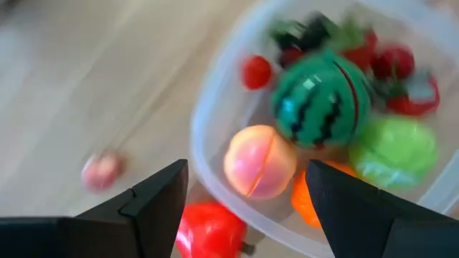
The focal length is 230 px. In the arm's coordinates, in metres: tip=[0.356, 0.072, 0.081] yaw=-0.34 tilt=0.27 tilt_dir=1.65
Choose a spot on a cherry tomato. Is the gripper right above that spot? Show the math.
Cherry tomato: pixel (257, 70)
Where the gripper would land: (254, 153)
Error right in the picture ≈ 0.001 m
Error up in the picture ≈ 0.057 m
Picture right, in the arm's axes = (cos(yaw), sin(yaw)) = (cos(-0.34), sin(-0.34)) = (0.943, -0.333)
Picture up, in the arm's axes = (-sin(yaw), cos(yaw)) = (0.333, 0.943)
Move = error right · picture right + error up · picture up = 0.001 · (0.943, -0.333) + 0.057 · (0.333, 0.943) = (0.020, 0.053) m
Target = tip + move = (0.356, 0.072) + (0.020, 0.053) = (0.376, 0.125) m
Length of the move = √(0.020² + 0.053²) = 0.057 m
Lined up (within 0.02 m)? 0.057 ≥ 0.02, so no
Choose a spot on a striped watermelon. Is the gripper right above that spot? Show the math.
Striped watermelon: pixel (319, 97)
Where the gripper would land: (254, 153)
Error right in the picture ≈ 0.037 m
Error up in the picture ≈ 0.035 m
Picture right, in the arm's axes = (cos(yaw), sin(yaw)) = (cos(-0.34), sin(-0.34)) = (0.943, -0.333)
Picture up, in the arm's axes = (-sin(yaw), cos(yaw)) = (0.333, 0.943)
Move = error right · picture right + error up · picture up = 0.037 · (0.943, -0.333) + 0.035 · (0.333, 0.943) = (0.047, 0.021) m
Target = tip + move = (0.356, 0.072) + (0.047, 0.021) = (0.403, 0.093) m
Length of the move = √(0.047² + 0.021²) = 0.051 m
Lined up (within 0.02 m)? 0.051 ≥ 0.02, so no
